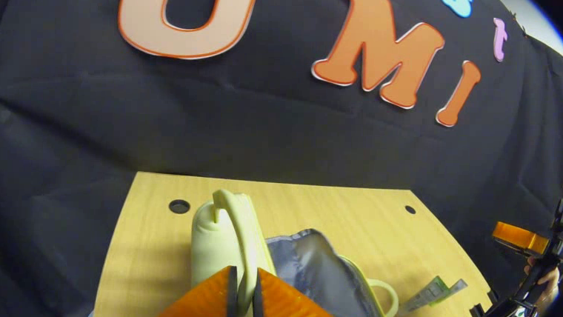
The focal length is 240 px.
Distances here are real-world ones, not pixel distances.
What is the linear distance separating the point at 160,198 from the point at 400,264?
0.653 metres

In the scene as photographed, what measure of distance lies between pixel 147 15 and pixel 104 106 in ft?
0.904

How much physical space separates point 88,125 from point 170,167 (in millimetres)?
275

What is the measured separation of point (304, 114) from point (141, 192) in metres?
0.486

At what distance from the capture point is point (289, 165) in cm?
68.7

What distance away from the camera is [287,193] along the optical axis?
71.4cm

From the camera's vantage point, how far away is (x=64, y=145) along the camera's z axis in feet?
1.467

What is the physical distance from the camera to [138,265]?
34.1 cm

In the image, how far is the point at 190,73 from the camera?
0.478 m

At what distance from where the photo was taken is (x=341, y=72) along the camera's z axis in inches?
21.31

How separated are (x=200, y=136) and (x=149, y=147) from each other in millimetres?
146

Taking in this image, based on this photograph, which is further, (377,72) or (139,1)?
(377,72)

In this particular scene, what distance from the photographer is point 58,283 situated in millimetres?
490

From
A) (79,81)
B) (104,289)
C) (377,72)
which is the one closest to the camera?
(104,289)

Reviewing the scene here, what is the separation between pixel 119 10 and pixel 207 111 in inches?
14.45

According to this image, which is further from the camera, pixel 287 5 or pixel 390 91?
pixel 390 91

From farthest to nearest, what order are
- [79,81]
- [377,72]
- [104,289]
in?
[377,72] > [79,81] > [104,289]

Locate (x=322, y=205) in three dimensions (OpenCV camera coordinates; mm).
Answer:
(128, 160, 700)

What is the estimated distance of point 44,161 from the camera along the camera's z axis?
1.370 ft

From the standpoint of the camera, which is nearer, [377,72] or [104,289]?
[104,289]

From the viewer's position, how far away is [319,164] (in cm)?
70.6

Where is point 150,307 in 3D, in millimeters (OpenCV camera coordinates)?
(-203, 278, 268)

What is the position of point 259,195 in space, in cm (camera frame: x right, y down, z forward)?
(-6.2, 12.0, 67.1)
